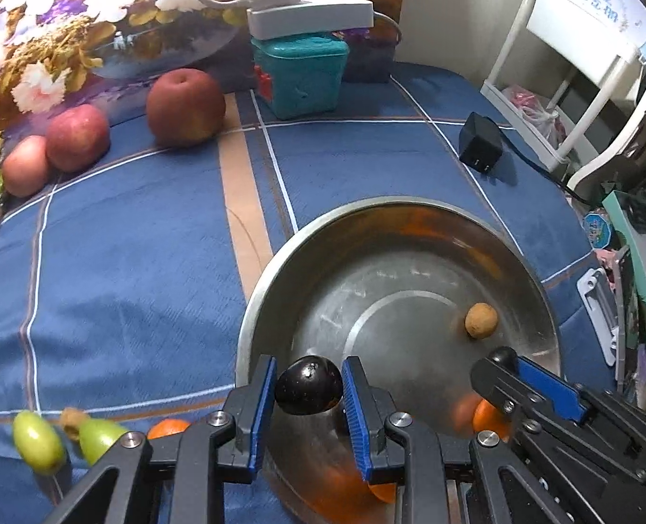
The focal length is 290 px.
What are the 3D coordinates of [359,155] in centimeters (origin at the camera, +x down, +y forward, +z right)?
(-9.7, 25.3, 3.4)

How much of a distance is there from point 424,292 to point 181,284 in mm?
169

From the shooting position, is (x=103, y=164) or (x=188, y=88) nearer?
(x=188, y=88)

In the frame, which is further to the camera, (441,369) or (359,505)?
(441,369)

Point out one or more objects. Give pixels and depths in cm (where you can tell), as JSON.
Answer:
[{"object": "orange", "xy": [166, 428]}, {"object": "small brown fruit", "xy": [72, 420], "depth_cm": 11.0}, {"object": "steel bowl", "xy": [396, 203], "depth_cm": 19.4}, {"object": "dark plum", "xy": [309, 390], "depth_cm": 10.2}, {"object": "white rack", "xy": [586, 70]}, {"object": "teal box", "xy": [300, 72], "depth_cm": 22.3}]

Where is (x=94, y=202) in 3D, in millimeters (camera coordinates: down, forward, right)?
(-59, 199, -202)

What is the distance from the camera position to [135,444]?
0.055 m

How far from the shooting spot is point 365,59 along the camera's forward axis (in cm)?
30.1

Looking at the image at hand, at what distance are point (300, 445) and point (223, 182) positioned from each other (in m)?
0.195

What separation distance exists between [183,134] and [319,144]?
12.2 centimetres

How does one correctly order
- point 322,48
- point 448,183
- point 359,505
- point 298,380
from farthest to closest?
1. point 448,183
2. point 322,48
3. point 359,505
4. point 298,380

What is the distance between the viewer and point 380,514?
0.397ft

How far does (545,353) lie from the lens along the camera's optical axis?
0.554 feet

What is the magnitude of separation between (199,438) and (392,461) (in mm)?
53

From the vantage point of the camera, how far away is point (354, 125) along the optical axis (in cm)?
27.4

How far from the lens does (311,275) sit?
0.181 m

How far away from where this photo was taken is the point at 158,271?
0.582 ft

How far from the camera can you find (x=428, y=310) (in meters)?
0.197
